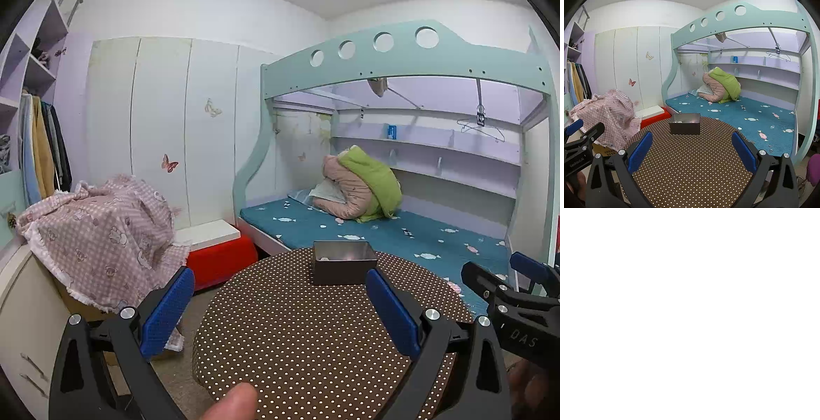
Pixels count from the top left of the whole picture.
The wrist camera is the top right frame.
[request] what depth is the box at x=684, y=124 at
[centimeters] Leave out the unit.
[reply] 43.3
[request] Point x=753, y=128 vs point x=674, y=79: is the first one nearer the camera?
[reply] Yes
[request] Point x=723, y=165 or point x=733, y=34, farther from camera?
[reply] point x=733, y=34
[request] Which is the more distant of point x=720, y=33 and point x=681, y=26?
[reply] point x=681, y=26
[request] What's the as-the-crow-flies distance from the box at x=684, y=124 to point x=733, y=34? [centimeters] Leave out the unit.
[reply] 188.3
